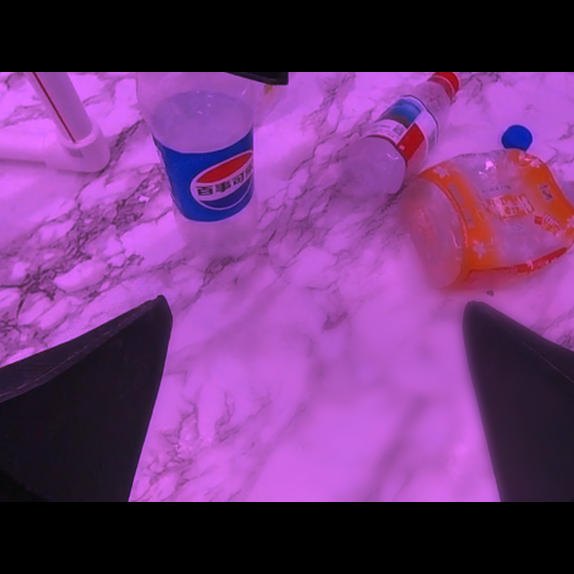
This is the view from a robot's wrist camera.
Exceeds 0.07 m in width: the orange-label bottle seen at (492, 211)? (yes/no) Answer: Yes
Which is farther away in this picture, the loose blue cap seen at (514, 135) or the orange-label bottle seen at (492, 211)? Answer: That would be the loose blue cap.
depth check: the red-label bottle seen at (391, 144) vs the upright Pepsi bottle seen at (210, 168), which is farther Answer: The red-label bottle is the farther one.
